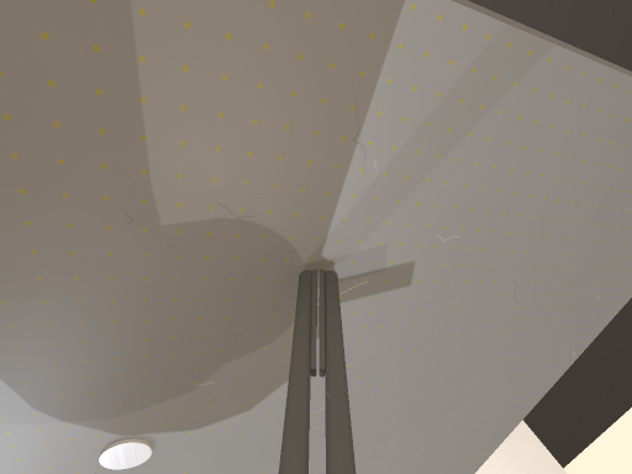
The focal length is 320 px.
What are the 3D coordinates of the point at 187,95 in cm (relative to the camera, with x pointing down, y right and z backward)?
(-3.7, -3.4, -8.6)

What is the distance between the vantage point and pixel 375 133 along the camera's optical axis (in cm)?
10.8

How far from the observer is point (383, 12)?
3.52 inches

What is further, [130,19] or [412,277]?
[412,277]

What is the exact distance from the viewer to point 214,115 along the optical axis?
0.090m

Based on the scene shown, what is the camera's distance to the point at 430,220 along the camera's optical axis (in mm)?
135

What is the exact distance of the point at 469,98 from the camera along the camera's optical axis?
111mm

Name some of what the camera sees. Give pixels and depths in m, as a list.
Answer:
- coin (125, 453): 0.152 m

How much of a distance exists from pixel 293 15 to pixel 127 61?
4.3 cm

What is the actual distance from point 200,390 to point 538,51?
18.8 cm

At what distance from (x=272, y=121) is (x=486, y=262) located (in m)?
0.126

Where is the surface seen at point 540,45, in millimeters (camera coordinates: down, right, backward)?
(-64, 75, -108)

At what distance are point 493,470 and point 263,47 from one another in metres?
1.504

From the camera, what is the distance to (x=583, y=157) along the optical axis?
14.2 centimetres

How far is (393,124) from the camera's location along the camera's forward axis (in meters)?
0.108

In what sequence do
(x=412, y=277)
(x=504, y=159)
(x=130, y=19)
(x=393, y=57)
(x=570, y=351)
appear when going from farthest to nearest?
(x=570, y=351) → (x=412, y=277) → (x=504, y=159) → (x=393, y=57) → (x=130, y=19)

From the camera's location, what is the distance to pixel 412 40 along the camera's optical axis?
3.76 inches

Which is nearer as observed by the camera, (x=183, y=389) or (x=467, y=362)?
(x=183, y=389)
